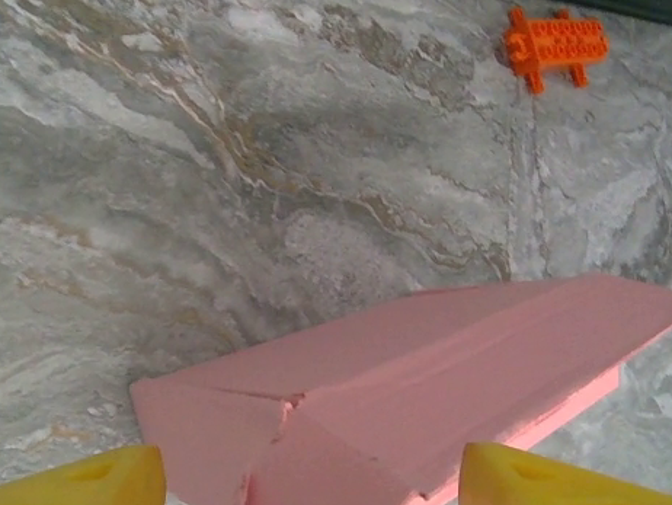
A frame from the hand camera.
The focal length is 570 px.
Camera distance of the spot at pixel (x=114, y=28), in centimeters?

Close to 22.5 cm.

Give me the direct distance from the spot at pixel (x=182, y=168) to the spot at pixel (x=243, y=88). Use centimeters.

Looks like 5.2 cm.

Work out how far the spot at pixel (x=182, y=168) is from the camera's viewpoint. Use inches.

That's 9.2 in.

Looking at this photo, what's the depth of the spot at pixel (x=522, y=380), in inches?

5.6 in or so.

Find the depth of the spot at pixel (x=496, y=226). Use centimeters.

I'd estimate 36.1 cm.

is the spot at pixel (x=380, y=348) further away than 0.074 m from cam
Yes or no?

yes

